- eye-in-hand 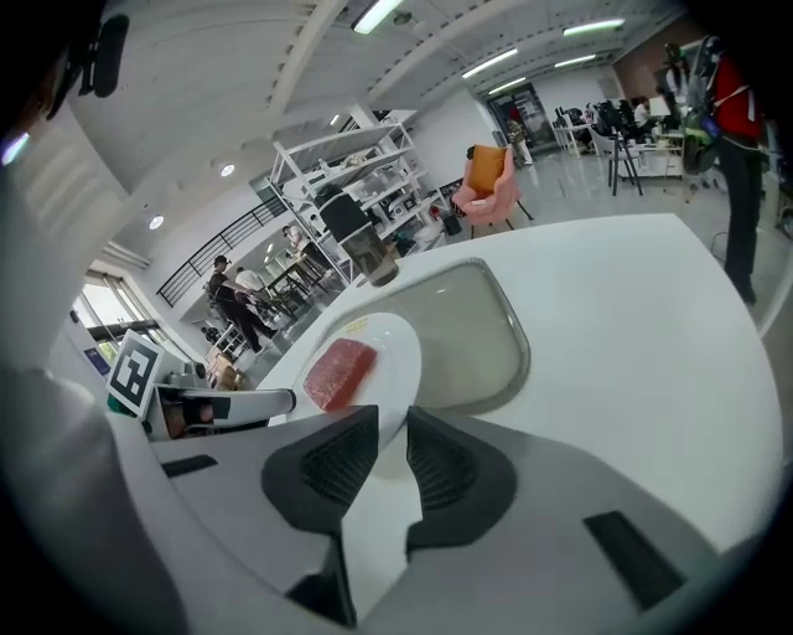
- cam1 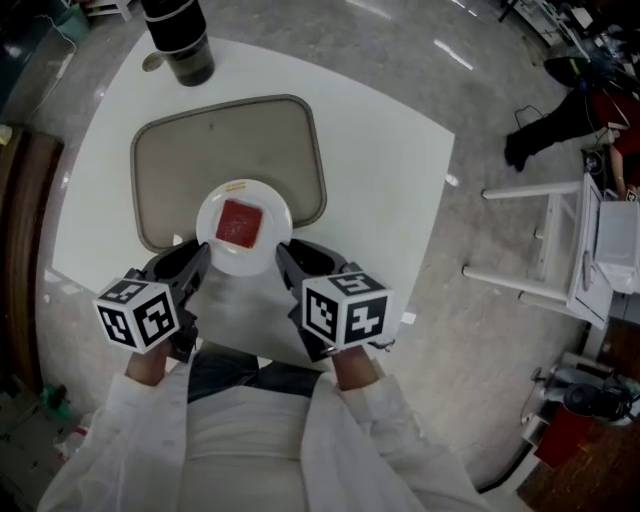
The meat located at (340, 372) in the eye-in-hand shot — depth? 5.4 inches.
